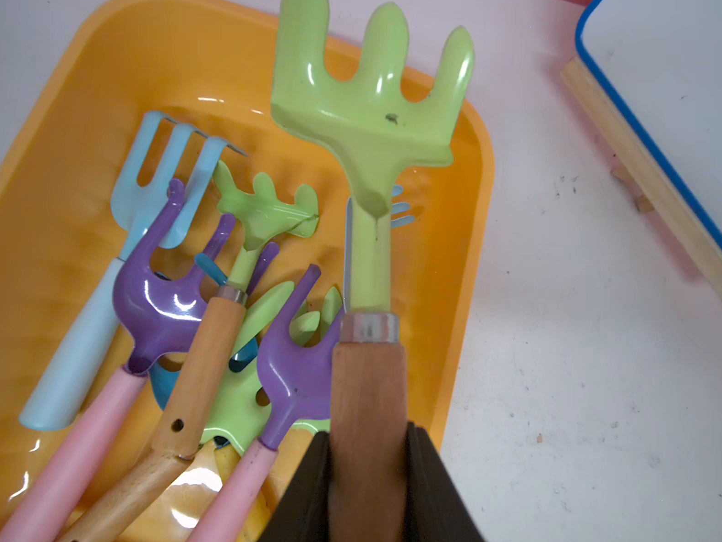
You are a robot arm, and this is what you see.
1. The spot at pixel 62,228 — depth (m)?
It's roughly 0.197 m from the lens.
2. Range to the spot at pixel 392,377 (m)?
It's 0.089 m away.
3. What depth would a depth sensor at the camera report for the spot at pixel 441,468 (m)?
Somewhere near 0.075 m.
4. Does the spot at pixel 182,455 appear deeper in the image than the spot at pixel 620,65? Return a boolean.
false
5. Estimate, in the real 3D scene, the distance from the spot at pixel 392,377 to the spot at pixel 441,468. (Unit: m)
I'd say 0.024 m.
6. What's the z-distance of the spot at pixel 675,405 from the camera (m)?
It's roughly 0.236 m from the lens.
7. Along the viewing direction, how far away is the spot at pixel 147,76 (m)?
That's 0.219 m.
